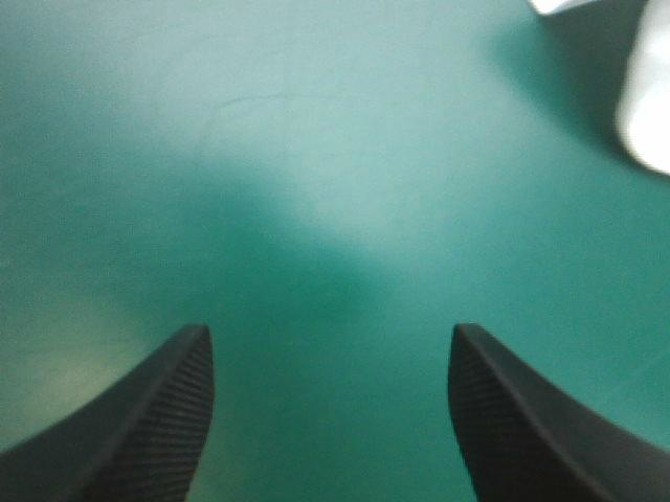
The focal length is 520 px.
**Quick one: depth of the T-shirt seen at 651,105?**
around 19cm

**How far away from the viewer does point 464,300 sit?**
around 20cm

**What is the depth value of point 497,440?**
around 9cm

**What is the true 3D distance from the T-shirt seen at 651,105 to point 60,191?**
around 21cm

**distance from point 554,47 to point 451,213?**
around 7cm

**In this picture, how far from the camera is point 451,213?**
around 19cm

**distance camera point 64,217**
around 18cm

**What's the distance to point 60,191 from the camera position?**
around 17cm

